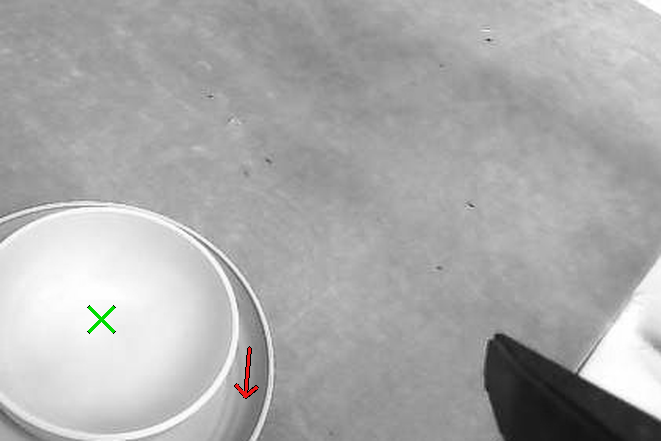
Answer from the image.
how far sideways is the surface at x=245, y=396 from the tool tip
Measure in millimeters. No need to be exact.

Best guess: 10 millimeters right.

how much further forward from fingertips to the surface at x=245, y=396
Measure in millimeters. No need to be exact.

213 millimeters.

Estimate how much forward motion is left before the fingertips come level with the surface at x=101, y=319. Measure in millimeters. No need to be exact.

256 millimeters.

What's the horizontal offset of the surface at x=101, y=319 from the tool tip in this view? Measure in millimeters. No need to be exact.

About 73 millimeters left, I think.

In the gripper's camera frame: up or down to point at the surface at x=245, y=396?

It has to go down to point at the surface at x=245, y=396.

